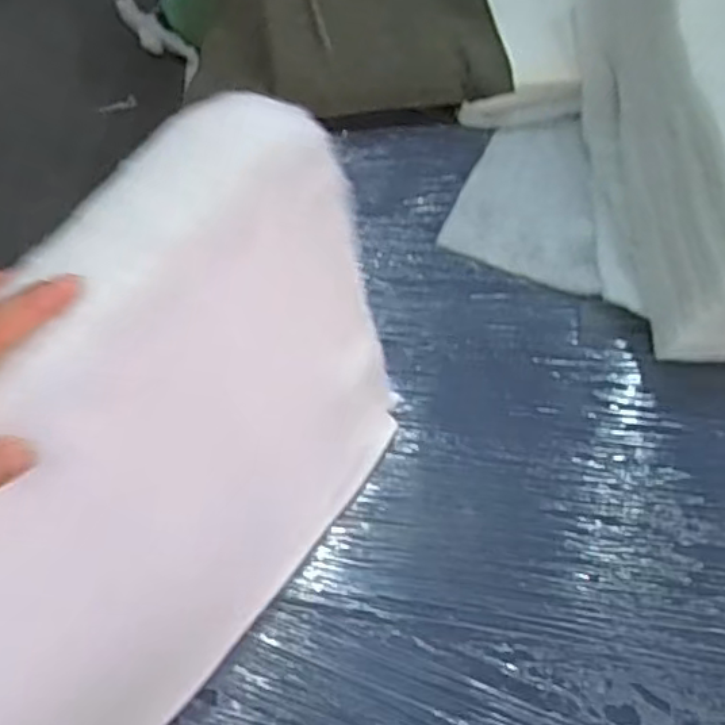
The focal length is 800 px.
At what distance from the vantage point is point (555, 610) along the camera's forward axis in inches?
28.89

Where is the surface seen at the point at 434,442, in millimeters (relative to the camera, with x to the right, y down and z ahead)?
(73, 80, 801)

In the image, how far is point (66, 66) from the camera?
1942 millimetres

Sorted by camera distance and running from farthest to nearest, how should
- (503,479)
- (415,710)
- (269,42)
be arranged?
(269,42), (503,479), (415,710)

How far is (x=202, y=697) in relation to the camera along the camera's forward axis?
692 millimetres

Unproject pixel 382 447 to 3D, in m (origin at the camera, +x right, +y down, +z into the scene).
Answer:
(0.020, 0.081, 0.774)

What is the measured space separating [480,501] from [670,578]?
19.1cm

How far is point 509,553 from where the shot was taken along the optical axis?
0.753 meters

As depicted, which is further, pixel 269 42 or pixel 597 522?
pixel 269 42

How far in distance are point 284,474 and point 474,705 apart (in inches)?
10.33

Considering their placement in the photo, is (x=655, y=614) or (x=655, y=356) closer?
(x=655, y=614)

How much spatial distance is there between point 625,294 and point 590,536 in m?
0.254

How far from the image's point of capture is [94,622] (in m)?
0.556

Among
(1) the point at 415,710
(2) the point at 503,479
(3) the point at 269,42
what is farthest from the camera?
(3) the point at 269,42

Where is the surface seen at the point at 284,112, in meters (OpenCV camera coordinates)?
(-0.047, -0.153, 0.484)

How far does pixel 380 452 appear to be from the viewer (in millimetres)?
774

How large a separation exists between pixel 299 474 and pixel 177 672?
7.32 inches

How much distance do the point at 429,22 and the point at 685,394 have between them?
527 millimetres

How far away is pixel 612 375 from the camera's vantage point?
828 mm

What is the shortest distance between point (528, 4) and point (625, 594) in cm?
70.5

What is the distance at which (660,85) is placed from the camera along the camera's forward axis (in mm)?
827

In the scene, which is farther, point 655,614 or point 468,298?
point 468,298

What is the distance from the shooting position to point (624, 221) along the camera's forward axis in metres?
0.863
